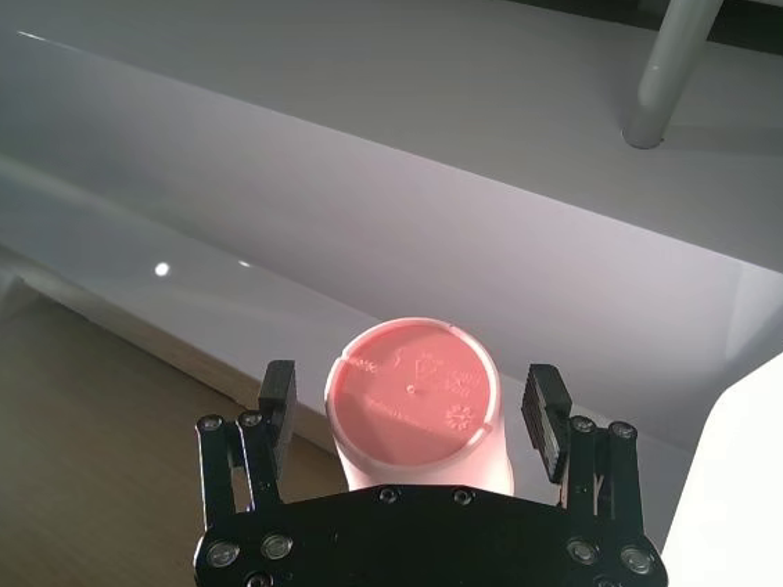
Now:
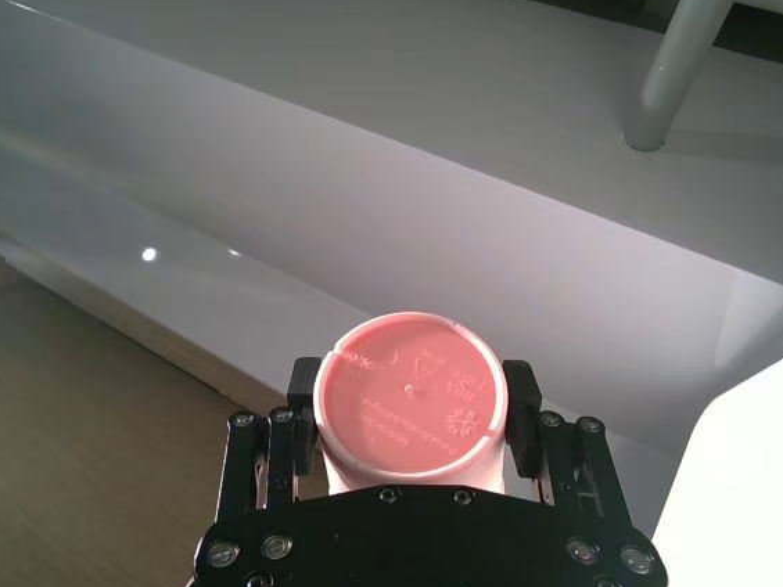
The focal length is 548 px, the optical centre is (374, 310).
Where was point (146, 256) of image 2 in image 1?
[158, 271]
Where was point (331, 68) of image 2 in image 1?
[332, 81]
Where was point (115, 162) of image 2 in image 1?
[125, 181]
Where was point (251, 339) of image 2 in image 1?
[264, 349]
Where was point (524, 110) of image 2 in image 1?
[523, 113]
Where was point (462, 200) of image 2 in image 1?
[465, 204]
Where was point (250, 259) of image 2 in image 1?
[258, 269]
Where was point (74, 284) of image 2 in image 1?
[90, 302]
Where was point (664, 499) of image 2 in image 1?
[681, 492]
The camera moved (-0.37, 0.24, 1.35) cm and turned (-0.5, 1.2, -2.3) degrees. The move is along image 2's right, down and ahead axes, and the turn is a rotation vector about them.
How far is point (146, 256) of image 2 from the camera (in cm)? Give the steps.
In image 1: (158, 271)
Lens distortion: small
With the camera's turn undone = (158, 271) rotated by (0.5, -1.2, 2.3) degrees = (146, 257)
Disparity in y = 257 - 256 = 1 px, too small to triangulate
Estimated depth ≈ 133.8 cm
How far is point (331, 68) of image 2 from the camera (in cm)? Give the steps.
In image 1: (332, 81)
Lens distortion: small
With the camera's turn undone = (332, 81) rotated by (0.5, -1.2, 2.3) degrees = (330, 73)
Disparity in y = 73 - 68 = 5 px, too small to triangulate
Estimated depth ≈ 78.7 cm
